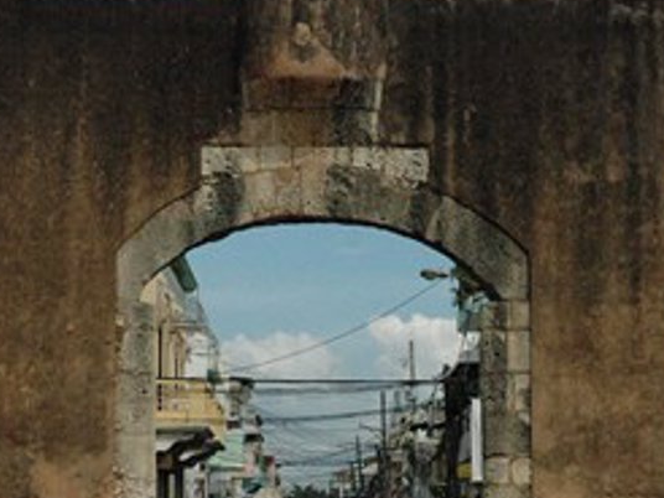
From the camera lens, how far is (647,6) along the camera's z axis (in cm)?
1840

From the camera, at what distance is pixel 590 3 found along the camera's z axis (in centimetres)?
1837

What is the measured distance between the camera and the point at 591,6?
60.3ft

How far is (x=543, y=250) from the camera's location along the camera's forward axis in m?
18.1

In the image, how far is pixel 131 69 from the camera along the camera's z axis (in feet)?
59.3

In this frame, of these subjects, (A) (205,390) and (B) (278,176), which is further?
(A) (205,390)

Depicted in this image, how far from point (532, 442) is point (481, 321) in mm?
1170

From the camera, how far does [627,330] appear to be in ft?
59.1

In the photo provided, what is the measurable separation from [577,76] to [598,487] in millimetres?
3656

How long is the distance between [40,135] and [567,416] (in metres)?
5.27

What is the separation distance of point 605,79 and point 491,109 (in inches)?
41.6

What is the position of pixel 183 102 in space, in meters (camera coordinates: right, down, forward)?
(-1.32, -1.31, 18.12)

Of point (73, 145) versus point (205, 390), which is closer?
point (73, 145)

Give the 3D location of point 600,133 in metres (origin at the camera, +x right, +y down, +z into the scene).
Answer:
(2.39, -1.03, 18.26)

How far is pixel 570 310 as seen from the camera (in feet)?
59.2

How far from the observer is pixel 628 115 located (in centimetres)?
1828

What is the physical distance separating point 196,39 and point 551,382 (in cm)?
438

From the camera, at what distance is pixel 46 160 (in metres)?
18.0

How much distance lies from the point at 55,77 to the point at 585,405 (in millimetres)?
5508

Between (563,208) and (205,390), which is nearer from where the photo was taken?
(563,208)

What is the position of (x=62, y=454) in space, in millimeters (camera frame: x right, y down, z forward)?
(-2336, 1778, 17636)
